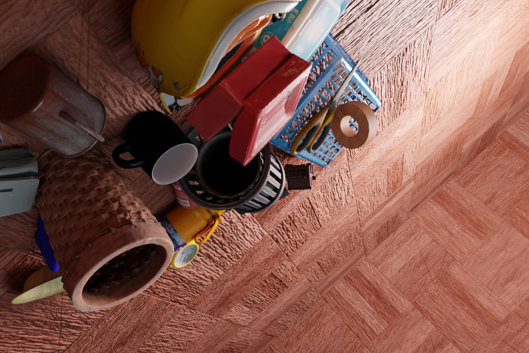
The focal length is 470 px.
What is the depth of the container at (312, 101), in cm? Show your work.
Edges: (338, 42), (277, 148)
Physical size parallel to the image plane: about 26.4 cm
Apparent size = sqrt((338 - 277)^2 + (148 - 42)^2) = 122 px
Distance = focal length * physical size / apparent size = 470 * 26.4 / 122 = 101.7 cm
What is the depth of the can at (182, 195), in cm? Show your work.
Edges: (190, 180), (190, 208)
Physical size parallel to the image plane: about 5.5 cm
Apparent size = 208 - 180 = 28 px
Distance = focal length * physical size / apparent size = 470 * 5.5 / 28 = 92.3 cm
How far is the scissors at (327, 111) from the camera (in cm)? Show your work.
Edges: (358, 66), (289, 152)
Physical size parallel to the image plane: about 21.3 cm
Apparent size = sqrt((358 - 289)^2 + (152 - 66)^2) = 110 px
Distance = focal length * physical size / apparent size = 470 * 21.3 / 110 = 91.0 cm
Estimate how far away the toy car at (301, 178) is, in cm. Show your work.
Edges: (285, 177), (315, 177)
Physical size parallel to the image plane: about 7.2 cm
Apparent size = 315 - 285 = 30 px
Distance = focal length * physical size / apparent size = 470 * 7.2 / 30 = 112.8 cm
